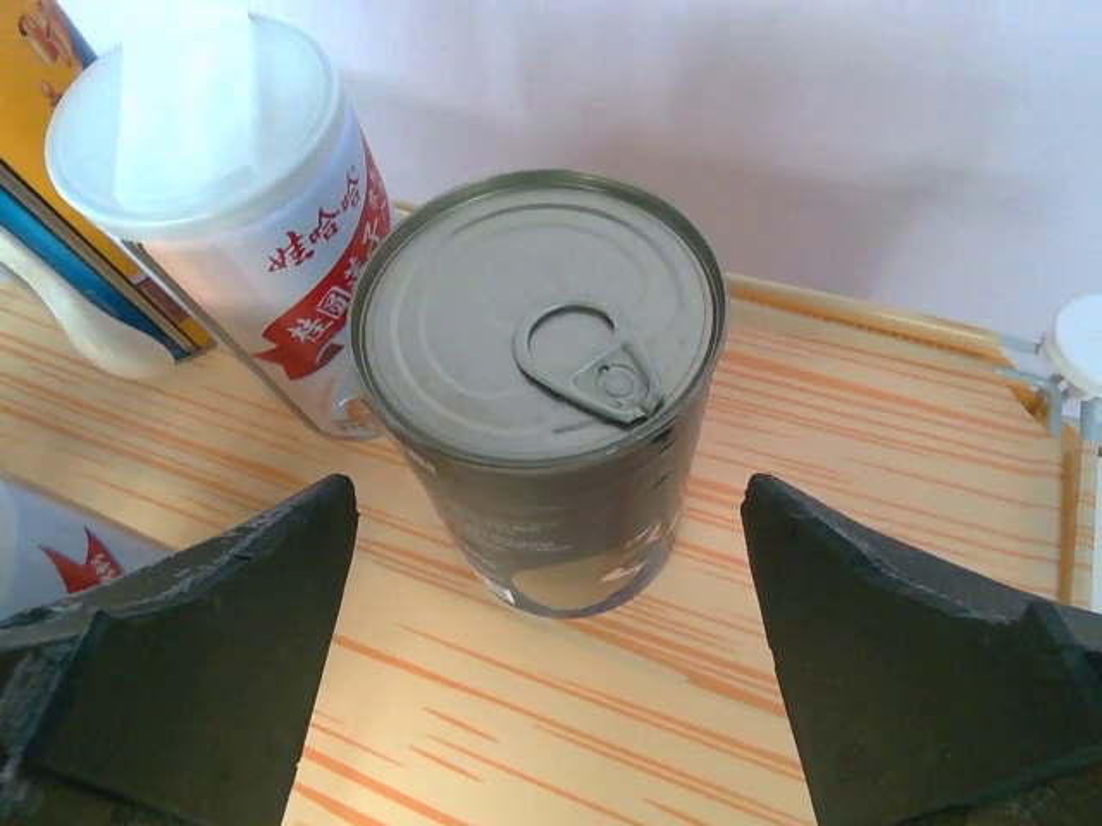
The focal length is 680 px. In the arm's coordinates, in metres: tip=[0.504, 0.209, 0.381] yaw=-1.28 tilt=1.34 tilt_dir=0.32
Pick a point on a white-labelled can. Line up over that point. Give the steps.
White-labelled can: pixel (59, 549)
Where the gripper would land: (547, 488)
Gap right in the image ≈ -0.083 m
Gap up in the image ≈ -0.020 m
Image right, in the arm's axes = (cos(yaw), sin(yaw)) = (cos(-1.28), sin(-1.28)) = (0.287, -0.958)
Image up, in the arm's axes = (-sin(yaw), cos(yaw)) = (0.958, 0.287)
Move = gap right × image right + gap up × image up = -0.083 × (0.287, -0.958) + (-0.020) × (0.958, 0.287) = (-0.043, 0.074) m
Goal = tip + move = (0.504, 0.209) + (-0.043, 0.074) = (0.461, 0.283) m
Distance to move = √((-0.043)² + 0.074²) = 0.086 m
Lined up before the move (within 0.02 m)? 0.086 ≥ 0.02, so no
